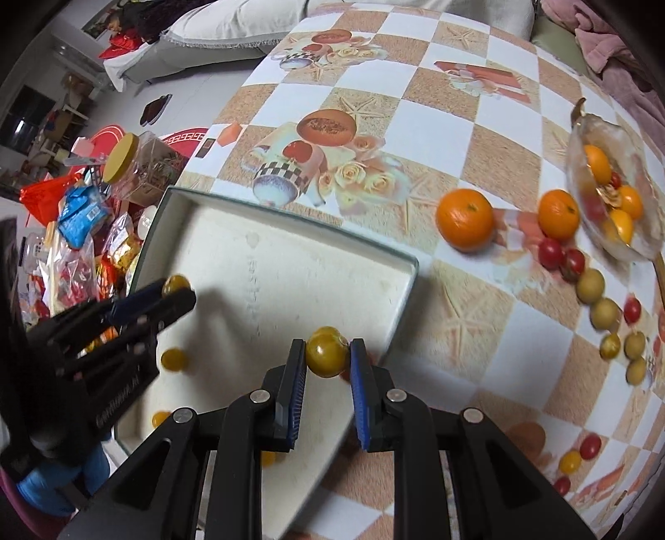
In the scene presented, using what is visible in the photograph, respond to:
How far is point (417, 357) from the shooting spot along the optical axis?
0.151 m

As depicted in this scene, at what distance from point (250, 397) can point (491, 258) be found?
16.1cm

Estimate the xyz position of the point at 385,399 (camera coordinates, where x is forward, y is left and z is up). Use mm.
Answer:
(78, -20, -39)

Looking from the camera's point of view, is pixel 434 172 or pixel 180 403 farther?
pixel 180 403

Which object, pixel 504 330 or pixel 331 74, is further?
pixel 331 74

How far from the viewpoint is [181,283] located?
0.161 m

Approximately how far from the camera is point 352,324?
0.530 feet

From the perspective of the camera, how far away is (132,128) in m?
1.257

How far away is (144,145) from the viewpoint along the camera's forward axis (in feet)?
1.098

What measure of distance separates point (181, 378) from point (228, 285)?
0.099 m

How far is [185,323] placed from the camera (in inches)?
7.67

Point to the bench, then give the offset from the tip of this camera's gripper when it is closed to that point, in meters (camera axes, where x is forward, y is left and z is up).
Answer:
[437,121], offset (0.034, -0.089, 0.169)

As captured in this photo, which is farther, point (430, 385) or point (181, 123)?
point (181, 123)

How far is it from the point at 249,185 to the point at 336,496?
10.48 inches

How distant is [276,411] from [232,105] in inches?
11.81

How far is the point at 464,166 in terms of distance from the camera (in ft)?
0.509

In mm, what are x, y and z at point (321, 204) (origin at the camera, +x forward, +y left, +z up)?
(181, 4, 57)

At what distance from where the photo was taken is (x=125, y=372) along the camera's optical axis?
8.4cm
